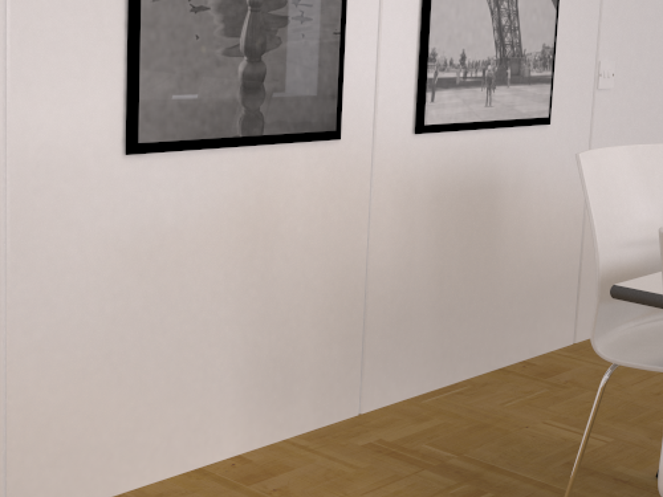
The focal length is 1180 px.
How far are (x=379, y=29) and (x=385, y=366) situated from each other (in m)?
1.07

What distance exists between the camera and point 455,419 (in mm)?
3719

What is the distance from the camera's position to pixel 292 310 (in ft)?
11.2

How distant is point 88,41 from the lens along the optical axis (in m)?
2.72

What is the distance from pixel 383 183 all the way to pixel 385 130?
16 centimetres

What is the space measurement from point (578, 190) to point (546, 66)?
0.57 m

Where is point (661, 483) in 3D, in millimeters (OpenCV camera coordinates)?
(543, 387, 1974)

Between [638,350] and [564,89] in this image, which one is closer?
[638,350]

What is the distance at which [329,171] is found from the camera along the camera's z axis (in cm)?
342

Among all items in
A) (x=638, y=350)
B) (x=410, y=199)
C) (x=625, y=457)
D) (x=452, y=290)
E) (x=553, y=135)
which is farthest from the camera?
(x=553, y=135)

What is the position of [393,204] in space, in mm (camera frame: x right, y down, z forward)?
(192, -137, 3672)

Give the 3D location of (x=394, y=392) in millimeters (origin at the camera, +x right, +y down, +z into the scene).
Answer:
(203, 467, 3835)

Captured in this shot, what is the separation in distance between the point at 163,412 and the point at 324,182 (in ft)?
2.68

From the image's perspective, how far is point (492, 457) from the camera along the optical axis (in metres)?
3.41

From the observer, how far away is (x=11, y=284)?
2673mm

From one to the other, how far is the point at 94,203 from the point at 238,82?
1.74ft

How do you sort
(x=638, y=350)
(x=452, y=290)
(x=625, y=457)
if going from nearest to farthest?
(x=638, y=350), (x=625, y=457), (x=452, y=290)

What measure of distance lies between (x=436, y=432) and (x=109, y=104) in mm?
1475

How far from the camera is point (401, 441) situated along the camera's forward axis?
11.5ft

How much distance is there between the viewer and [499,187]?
4098 millimetres

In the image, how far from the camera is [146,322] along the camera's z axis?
3.00 m

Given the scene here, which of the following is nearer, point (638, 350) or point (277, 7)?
point (638, 350)

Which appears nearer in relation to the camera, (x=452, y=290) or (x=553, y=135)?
(x=452, y=290)
